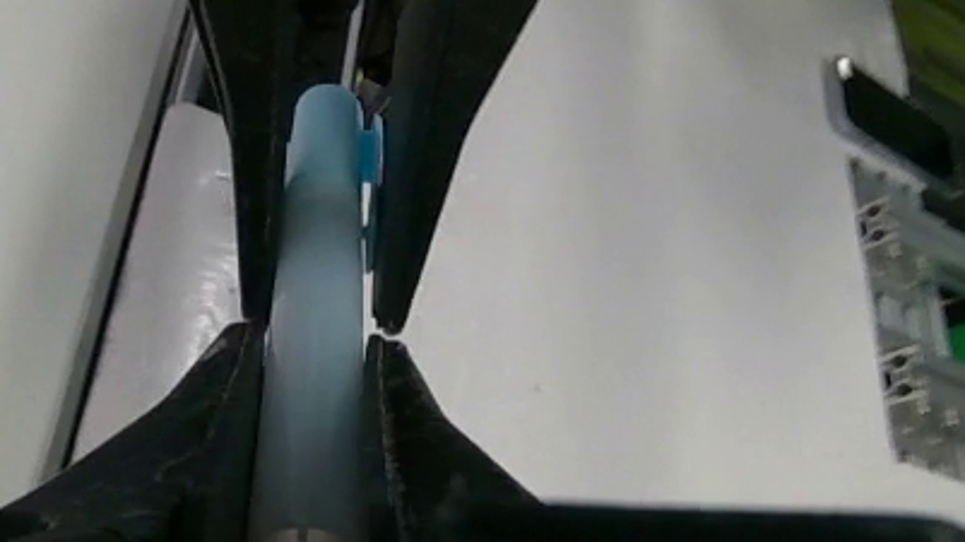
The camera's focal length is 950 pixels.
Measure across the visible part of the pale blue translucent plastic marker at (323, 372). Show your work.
Actual span ≈ 1.3 cm
Opposite edges: (265, 372), (359, 372)
Span in pixels = 359 - 265 = 94 px
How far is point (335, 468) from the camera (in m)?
0.114
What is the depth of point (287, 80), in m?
0.139
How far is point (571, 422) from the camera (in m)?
0.493
